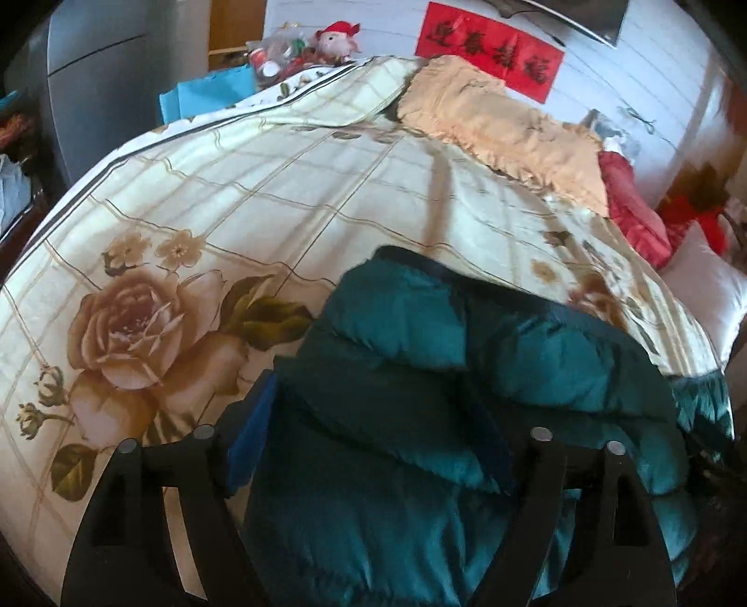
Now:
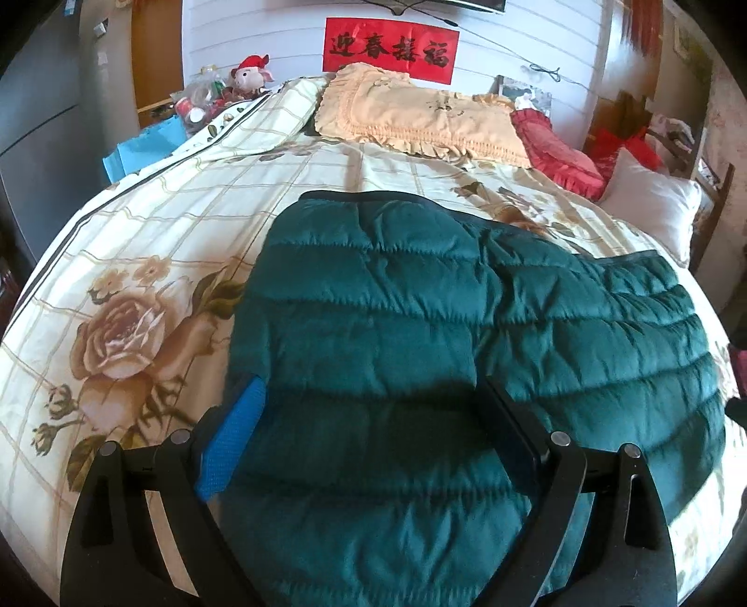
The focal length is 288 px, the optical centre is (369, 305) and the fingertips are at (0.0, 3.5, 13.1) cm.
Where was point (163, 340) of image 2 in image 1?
[177, 354]
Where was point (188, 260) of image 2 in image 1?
[226, 248]
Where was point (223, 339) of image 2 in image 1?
[254, 378]
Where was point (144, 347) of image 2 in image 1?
[152, 355]
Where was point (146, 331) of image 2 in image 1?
[159, 334]
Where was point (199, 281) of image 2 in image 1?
[234, 283]
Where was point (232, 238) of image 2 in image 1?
[286, 234]
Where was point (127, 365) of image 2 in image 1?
[130, 373]
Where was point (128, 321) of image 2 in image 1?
[139, 312]
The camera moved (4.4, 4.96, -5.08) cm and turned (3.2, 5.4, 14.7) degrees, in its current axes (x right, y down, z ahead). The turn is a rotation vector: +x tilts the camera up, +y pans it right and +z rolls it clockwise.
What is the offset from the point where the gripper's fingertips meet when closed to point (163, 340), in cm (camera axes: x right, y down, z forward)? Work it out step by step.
Same point in image 1: (177, 354)
Lens distortion: too large to triangulate
Depth ~ 20.5 cm
Right of the camera ~ -18.2 cm
Down from the camera ~ 3.1 cm
Offset = (right, down, depth) - fingertips = (-18.2, 3.1, 20.5) - (0.0, 3.5, 13.1) = (-18.2, -0.4, 7.4) cm
Would the fingertips close on that exact spot? no
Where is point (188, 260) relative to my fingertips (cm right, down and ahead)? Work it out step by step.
Same point in image 1: (226, 248)
Lens distortion: too large to triangulate
Depth ~ 27.6 cm
Right of the camera ~ -20.5 cm
Down from the camera ~ -5.1 cm
Offset = (right, down, depth) - fingertips = (-20.5, -5.1, 27.6) - (0.0, 3.5, 13.1) = (-20.5, -8.6, 14.5) cm
Would the fingertips close on that exact spot? no
